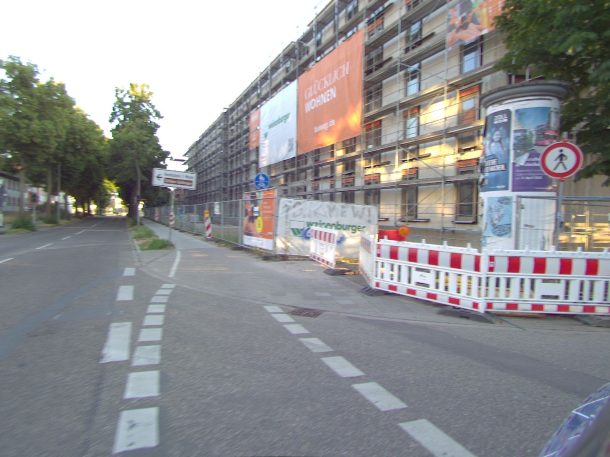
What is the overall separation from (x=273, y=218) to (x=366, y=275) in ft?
15.0

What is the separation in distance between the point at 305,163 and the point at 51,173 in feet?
101

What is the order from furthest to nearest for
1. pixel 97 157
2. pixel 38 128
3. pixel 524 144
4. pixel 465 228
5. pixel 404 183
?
1. pixel 97 157
2. pixel 38 128
3. pixel 404 183
4. pixel 465 228
5. pixel 524 144

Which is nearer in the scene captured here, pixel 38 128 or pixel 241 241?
pixel 241 241

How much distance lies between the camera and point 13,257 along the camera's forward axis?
1139 cm

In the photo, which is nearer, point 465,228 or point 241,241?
point 241,241

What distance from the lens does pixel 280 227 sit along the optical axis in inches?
479

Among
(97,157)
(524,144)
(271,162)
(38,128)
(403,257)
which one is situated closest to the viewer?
(403,257)

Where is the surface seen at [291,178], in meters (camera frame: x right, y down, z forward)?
(-1.21, -4.36, 34.35)

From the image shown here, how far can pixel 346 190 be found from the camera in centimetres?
2611

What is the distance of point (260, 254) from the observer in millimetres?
13259

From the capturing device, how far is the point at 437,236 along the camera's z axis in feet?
61.3

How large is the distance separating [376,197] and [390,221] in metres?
2.01

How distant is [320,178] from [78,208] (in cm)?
5409

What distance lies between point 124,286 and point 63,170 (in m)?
49.0

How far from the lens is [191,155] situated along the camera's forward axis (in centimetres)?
7556

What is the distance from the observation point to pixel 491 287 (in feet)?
27.7

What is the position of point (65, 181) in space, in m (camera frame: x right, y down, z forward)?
(-31.65, -5.98, 48.04)

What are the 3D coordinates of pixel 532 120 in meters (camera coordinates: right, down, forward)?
(4.58, -2.09, 7.92)

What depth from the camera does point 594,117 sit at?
8.54 m

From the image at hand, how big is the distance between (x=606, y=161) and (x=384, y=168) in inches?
550

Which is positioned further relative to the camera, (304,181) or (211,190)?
(211,190)

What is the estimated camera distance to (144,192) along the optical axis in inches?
1790
